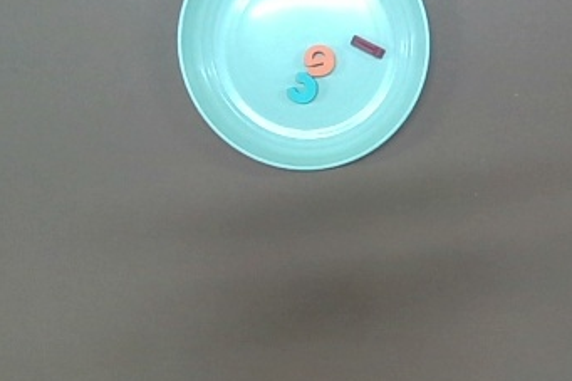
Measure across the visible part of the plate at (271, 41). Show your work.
Physical size ~ 19.6 cm
Opposite edges: (178, 41), (428, 41)
Size in the image = 428 - 178 = 250 px
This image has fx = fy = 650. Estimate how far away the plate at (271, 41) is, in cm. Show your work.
Distance = focal length * physical size / size in the image = 650 * 19.6 / 250 = 51.0 cm
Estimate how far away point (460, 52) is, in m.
0.540
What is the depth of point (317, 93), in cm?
53.5
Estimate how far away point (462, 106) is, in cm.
54.8
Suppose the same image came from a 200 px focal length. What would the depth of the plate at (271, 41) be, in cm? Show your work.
Distance = focal length * physical size / size in the image = 200 * 19.6 / 250 = 15.7 cm
